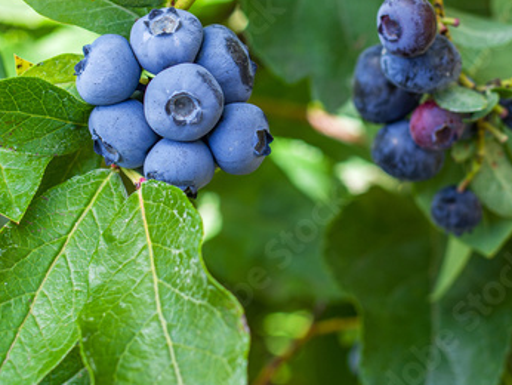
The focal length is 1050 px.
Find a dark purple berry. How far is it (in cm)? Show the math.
Pixel: (379, 91)
Opposite edges: (358, 58), (395, 120)
Span in pixels = sqrt((395 - 358)**2 + (120 - 58)**2) = 72 px
True span ~ 1.7 cm
Distance from the camera = focal length * true span / span in pixels = 1050 * 1.7 / 72 = 24.8 cm
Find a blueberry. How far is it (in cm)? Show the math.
Pixel: (184, 102)
Opposite edges: (148, 122), (218, 85)
Span in pixels = sqrt((218 - 148)**2 + (122 - 85)**2) = 79 px
True span ~ 1.4 cm
Distance from the camera = focal length * true span / span in pixels = 1050 * 1.4 / 79 = 18.6 cm
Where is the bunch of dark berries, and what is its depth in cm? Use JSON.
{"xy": [413, 86], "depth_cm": 23.0}
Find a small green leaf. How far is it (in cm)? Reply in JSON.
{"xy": [34, 285], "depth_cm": 19.9}
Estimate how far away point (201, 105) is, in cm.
18.7
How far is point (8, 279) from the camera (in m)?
0.198
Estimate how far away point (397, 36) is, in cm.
21.7
